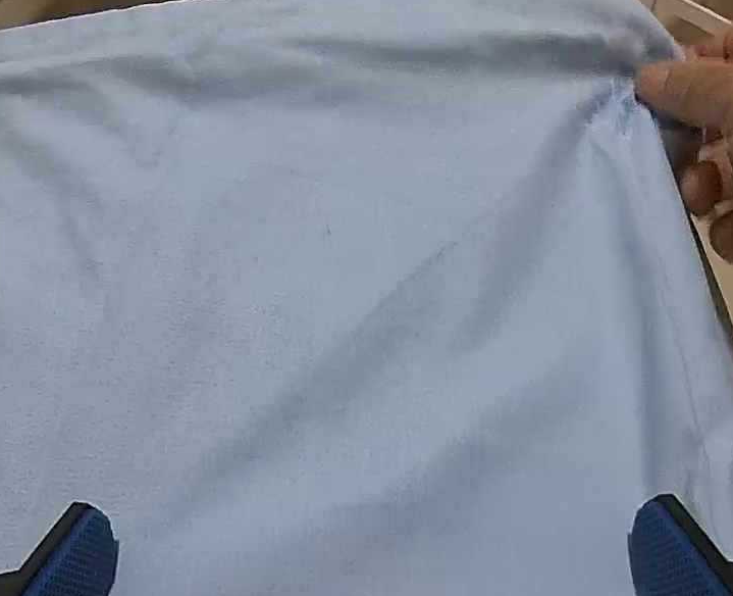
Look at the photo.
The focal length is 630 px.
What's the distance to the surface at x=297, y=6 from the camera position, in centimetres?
21.5 cm

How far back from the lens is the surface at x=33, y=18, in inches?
47.3 in

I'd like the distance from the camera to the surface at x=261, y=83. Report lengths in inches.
7.7 in

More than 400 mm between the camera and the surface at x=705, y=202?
nope

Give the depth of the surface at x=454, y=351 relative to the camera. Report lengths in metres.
0.139 m

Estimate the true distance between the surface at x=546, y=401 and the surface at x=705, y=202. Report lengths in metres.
0.088 m

